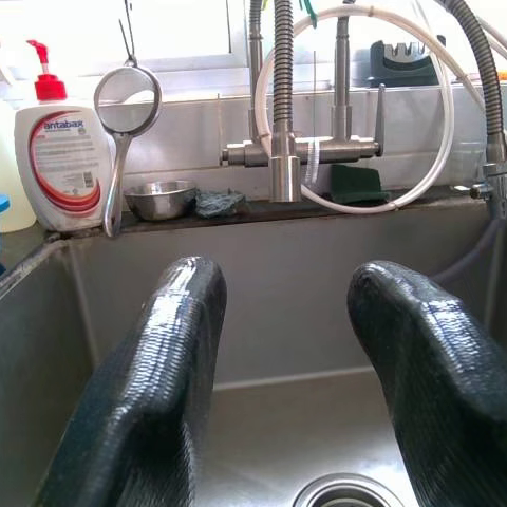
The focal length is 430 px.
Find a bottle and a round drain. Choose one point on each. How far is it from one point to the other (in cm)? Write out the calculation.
Bottle: pixel (61, 139), depth ≈ 43.3 cm
Round drain: pixel (338, 490), depth ≈ 40.8 cm
Difference across the image ≈ 44.3 cm
Depth difference = 43.3 - 40.8 = 2.5 cm
Straight-line distance = √(difference across the image² + depth difference²) = √(44.3² + 2.5²) = 44.4 cm
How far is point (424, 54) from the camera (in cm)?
52.9
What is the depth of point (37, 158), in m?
0.432
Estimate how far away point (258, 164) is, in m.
0.473
